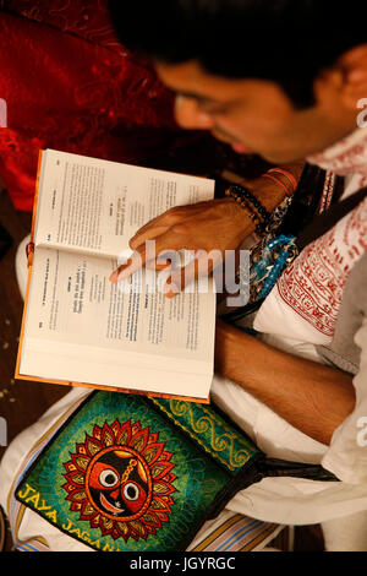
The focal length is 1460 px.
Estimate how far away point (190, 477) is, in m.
1.341
